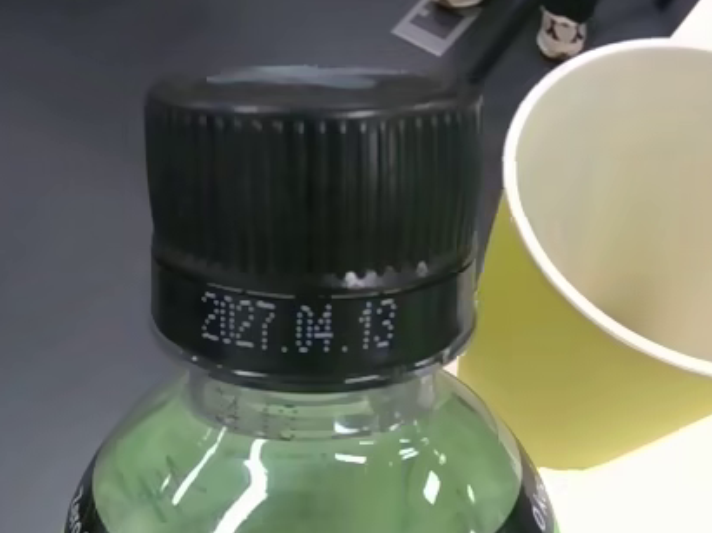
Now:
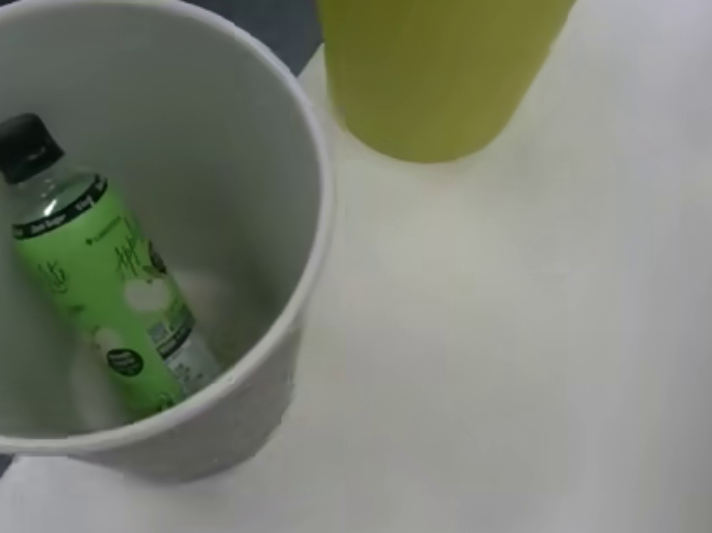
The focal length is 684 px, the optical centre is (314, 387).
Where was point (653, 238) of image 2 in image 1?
out of view
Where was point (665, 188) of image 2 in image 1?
out of view
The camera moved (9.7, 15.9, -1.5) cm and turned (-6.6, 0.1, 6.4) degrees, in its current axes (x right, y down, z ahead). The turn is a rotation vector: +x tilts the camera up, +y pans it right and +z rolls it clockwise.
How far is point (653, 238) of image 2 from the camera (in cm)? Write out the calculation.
Match in image 1: out of view, so can't triangulate
Depth ≈ 51.9 cm
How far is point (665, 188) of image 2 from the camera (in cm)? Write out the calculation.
Match in image 1: out of view, so can't triangulate
Depth ≈ 53.2 cm
